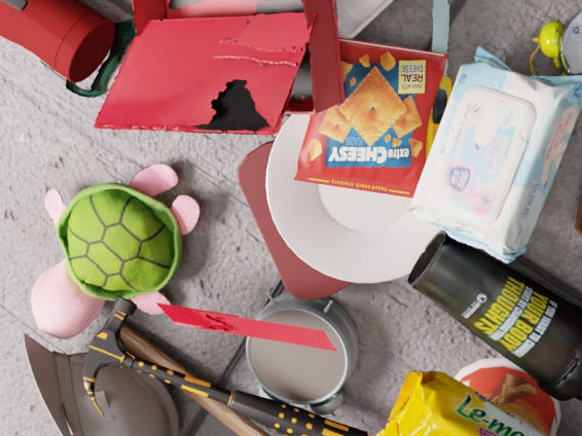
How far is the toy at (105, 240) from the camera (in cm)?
105.3
